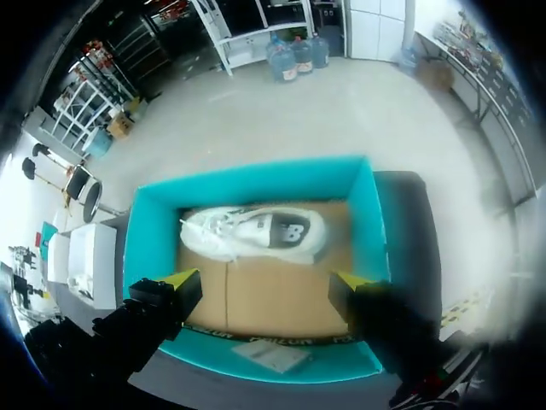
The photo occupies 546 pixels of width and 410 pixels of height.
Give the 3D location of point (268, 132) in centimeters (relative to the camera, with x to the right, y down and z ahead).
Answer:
(0.6, -61.5, 143.0)

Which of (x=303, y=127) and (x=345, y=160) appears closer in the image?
(x=345, y=160)

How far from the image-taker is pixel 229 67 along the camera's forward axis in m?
1.866

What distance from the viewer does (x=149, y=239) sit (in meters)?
0.312

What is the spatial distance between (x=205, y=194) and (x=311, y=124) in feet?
4.343

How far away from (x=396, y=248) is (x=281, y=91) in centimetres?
181.9

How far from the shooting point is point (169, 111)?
6.635 feet

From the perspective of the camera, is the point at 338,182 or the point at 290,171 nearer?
the point at 290,171

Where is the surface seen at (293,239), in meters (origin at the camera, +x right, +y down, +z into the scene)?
(0.039, 0.049, 0.259)

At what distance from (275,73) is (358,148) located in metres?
1.216

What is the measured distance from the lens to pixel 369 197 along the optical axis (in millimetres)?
206

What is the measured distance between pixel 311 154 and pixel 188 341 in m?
1.298

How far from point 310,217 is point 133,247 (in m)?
0.321

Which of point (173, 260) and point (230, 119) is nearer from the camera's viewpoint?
point (173, 260)

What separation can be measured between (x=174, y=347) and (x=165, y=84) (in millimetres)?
4017

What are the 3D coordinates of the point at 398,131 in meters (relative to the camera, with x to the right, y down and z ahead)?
(1.143, -0.652, 1.161)

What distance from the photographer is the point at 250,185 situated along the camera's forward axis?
291 millimetres

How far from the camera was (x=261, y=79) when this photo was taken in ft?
5.777

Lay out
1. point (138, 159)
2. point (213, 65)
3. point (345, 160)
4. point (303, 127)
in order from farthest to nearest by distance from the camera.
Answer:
1. point (213, 65)
2. point (138, 159)
3. point (303, 127)
4. point (345, 160)

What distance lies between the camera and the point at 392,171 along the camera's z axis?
34.1cm

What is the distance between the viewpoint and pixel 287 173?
0.829ft

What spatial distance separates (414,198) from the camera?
0.307m

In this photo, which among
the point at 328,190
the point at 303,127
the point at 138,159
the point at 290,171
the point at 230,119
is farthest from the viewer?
the point at 138,159
